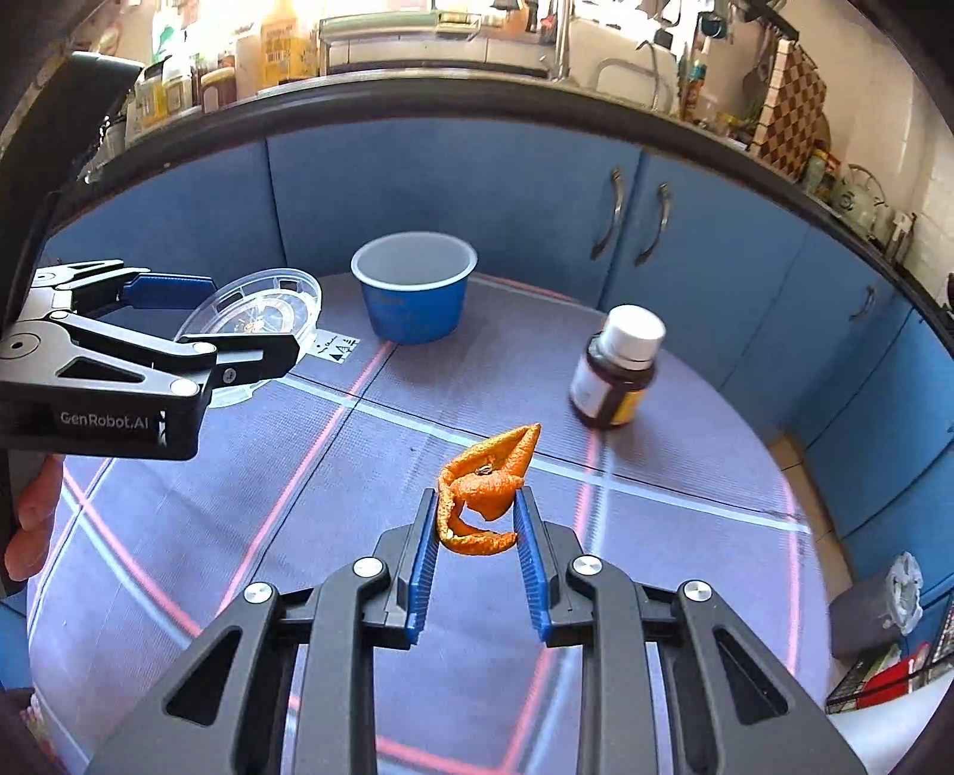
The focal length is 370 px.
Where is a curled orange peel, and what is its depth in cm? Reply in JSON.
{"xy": [482, 480], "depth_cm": 12.0}
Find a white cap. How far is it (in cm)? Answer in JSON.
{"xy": [631, 337], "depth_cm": 17.2}
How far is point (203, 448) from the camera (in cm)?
18.2
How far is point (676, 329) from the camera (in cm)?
49.6
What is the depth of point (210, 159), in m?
0.214
